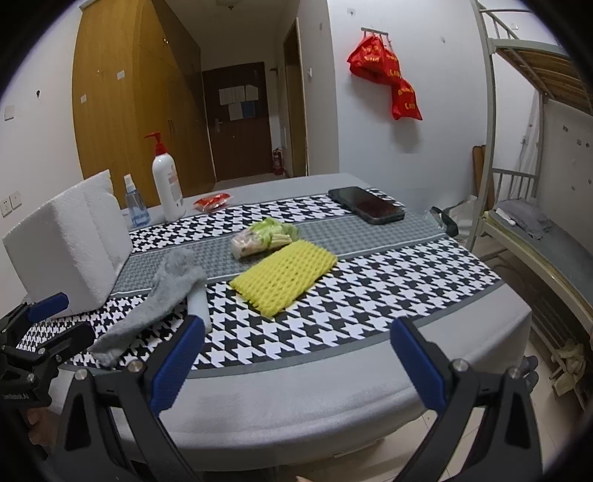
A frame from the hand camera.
Q: Where along the depth axis is the point at column 133, row 120, counting from the camera (inches)? Reply in plain English.
A: About 38.9 inches from the camera.
Q: Where along the depth axis is the point at column 324, row 327, counting from the camera (inches)? Reply in plain English.
A: About 7.7 inches from the camera.
Q: Where along the depth axis is the point at column 408, row 195, counting from the camera (inches)? Reply in plain English.
A: About 61.5 inches from the camera.
Q: Where along the depth axis is the point at column 140, row 116, counting from the camera (inches)? Reply in plain English.
A: About 41.3 inches from the camera.
